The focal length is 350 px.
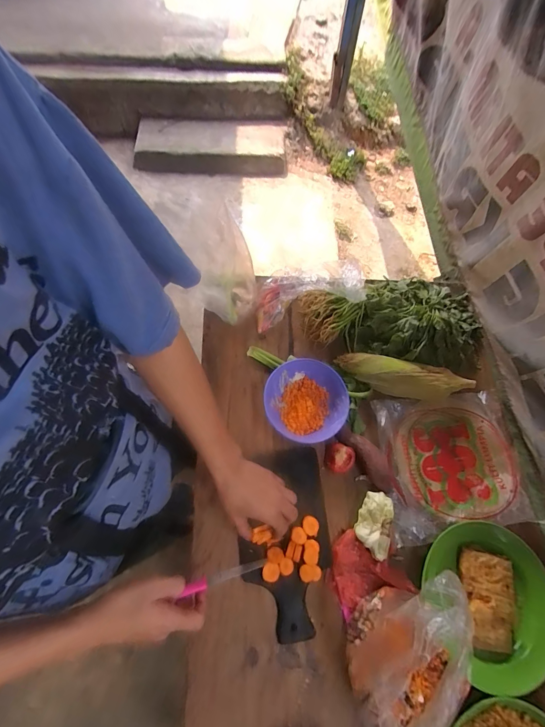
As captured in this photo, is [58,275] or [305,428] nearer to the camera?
[58,275]

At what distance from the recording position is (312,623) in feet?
1.724

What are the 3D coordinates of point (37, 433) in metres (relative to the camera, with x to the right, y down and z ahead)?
(-0.153, 0.045, 0.230)

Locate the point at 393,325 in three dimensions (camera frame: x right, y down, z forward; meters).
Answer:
(0.238, -0.077, 0.676)

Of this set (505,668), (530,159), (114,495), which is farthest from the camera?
(530,159)

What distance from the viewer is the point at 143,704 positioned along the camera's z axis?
3.900ft

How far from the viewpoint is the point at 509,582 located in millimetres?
577

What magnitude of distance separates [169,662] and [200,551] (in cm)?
104.4

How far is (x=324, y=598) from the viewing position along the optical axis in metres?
0.540

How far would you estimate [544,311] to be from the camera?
780 millimetres

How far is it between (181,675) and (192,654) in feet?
3.273

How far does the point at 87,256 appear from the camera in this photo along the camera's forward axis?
0.263 meters

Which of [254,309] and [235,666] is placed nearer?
[235,666]

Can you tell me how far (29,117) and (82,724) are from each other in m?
1.714

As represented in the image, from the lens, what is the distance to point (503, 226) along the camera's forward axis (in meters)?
0.848

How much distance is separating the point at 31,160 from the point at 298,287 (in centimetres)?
51.0

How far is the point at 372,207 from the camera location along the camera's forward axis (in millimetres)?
2268

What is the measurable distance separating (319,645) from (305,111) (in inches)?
103.72

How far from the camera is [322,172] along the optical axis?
226.3 cm

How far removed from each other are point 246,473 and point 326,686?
12.97 inches

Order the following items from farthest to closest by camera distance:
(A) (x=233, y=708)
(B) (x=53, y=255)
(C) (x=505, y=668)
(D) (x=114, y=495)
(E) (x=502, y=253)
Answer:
(E) (x=502, y=253), (C) (x=505, y=668), (A) (x=233, y=708), (D) (x=114, y=495), (B) (x=53, y=255)

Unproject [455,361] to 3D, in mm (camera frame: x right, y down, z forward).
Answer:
(362, -5, 680)

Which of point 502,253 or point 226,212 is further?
point 502,253
